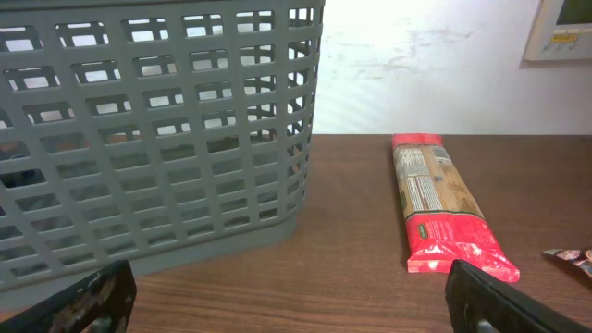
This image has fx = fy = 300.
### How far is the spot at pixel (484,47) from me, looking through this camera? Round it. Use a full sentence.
The depth at the spot at pixel (484,47) is 52 cm.

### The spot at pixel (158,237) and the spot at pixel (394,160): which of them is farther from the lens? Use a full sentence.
Given the spot at pixel (158,237) and the spot at pixel (394,160), the farther one from the lens is the spot at pixel (394,160).

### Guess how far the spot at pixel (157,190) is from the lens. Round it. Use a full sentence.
The spot at pixel (157,190) has a depth from the camera of 26 cm.

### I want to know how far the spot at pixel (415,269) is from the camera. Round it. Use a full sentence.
From where the picture was taken, the spot at pixel (415,269) is about 30 cm away.

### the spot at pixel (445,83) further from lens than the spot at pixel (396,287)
Yes

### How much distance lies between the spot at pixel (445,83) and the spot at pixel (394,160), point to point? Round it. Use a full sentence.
The real-world distance between the spot at pixel (445,83) and the spot at pixel (394,160) is approximately 20 cm.

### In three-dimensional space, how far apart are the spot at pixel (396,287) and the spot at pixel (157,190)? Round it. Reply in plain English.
Straight-line distance, the spot at pixel (396,287) to the spot at pixel (157,190): 24 cm.

